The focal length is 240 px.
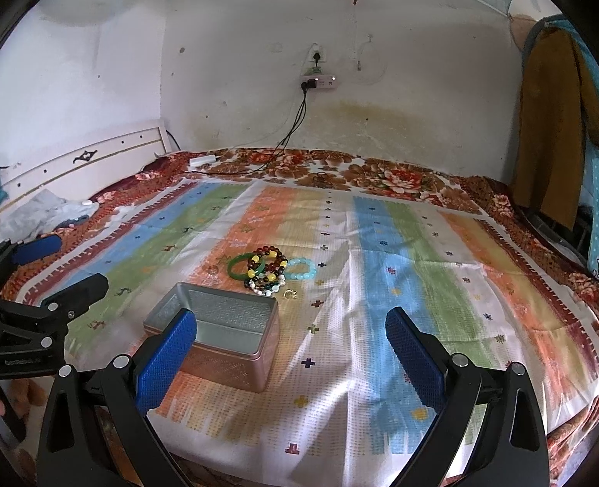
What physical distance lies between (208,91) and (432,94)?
1.186 meters

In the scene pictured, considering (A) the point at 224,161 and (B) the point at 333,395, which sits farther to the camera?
(A) the point at 224,161

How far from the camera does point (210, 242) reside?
50.5cm

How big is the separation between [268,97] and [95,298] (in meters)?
1.215

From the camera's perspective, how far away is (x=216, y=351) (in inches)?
7.83

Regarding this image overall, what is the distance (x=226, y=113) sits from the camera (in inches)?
44.01

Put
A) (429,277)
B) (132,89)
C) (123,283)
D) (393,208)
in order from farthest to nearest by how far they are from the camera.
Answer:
(132,89), (393,208), (429,277), (123,283)

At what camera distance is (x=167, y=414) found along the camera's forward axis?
0.571ft

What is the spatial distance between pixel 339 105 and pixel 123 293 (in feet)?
3.711

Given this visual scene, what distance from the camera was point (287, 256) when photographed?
47.5 cm

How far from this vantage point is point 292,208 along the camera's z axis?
2.293ft

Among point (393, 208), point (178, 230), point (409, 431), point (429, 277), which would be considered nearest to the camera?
point (409, 431)

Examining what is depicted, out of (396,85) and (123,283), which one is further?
(396,85)

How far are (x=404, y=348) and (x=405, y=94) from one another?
120.6 cm

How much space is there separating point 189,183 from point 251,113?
0.528m

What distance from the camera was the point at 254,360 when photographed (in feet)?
0.639

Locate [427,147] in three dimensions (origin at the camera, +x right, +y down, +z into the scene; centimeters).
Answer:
(64.6, -48.3, 100.3)

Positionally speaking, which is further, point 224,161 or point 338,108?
point 224,161

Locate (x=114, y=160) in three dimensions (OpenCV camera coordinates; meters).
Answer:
(-0.916, -0.418, 0.860)

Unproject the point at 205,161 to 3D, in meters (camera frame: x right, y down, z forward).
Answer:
(-0.483, -0.427, 1.112)

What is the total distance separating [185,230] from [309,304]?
0.374 m

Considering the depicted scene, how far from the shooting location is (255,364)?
197mm

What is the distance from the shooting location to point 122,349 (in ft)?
0.765
